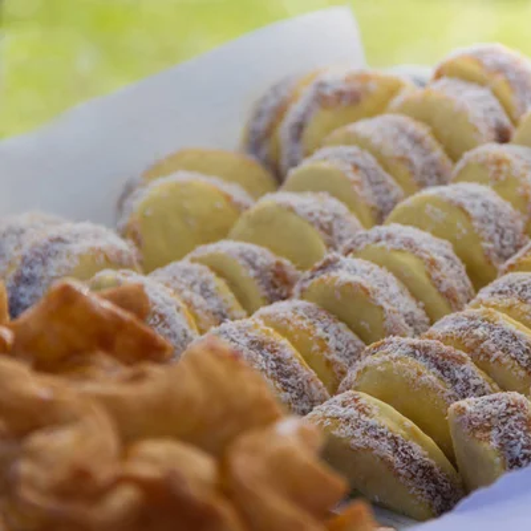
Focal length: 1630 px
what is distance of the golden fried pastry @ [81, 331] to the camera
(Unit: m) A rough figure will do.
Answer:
0.55 meters.
